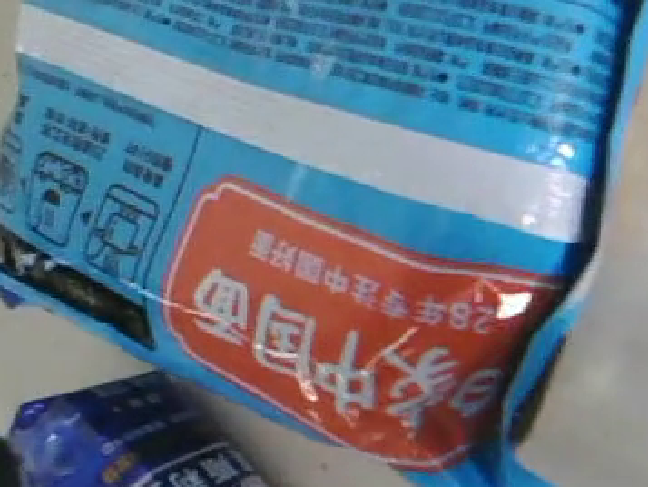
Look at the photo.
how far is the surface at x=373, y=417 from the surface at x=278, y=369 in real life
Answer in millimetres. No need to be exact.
20 millimetres.
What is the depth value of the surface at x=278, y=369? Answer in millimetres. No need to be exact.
154 millimetres.
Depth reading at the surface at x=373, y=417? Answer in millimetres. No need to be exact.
144 millimetres.
